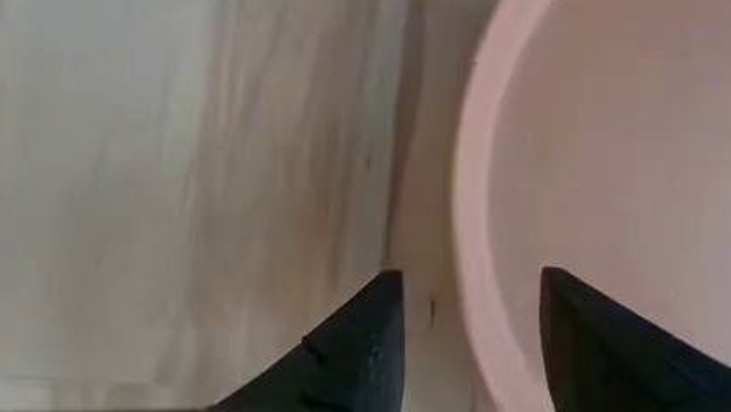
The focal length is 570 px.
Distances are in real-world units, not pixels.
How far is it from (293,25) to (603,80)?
0.253ft

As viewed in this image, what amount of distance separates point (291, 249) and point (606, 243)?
0.078m

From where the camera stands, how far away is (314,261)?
0.138 metres

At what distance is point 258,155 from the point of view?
0.446ft

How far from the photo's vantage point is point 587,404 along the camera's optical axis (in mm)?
79

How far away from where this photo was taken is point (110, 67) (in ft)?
0.440

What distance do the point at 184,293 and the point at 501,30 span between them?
98 mm

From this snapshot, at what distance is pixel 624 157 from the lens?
139 millimetres

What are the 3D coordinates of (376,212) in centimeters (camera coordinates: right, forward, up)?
(0.3, 13.8, -0.1)

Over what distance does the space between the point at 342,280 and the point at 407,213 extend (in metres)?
0.022

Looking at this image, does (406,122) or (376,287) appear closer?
(376,287)

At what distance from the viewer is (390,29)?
13.6 cm

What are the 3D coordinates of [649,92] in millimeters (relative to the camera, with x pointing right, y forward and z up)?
(72, 138, 29)

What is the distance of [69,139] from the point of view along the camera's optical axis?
0.441 feet

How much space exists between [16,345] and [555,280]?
0.390 feet

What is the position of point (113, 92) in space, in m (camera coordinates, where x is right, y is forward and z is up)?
(-0.056, 0.134, 0.026)

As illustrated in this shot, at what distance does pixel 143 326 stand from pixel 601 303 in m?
0.102

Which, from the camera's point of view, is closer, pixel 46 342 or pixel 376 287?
pixel 376 287

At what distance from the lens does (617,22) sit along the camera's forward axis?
0.137m

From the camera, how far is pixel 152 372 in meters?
0.137

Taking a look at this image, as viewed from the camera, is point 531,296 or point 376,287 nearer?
point 376,287
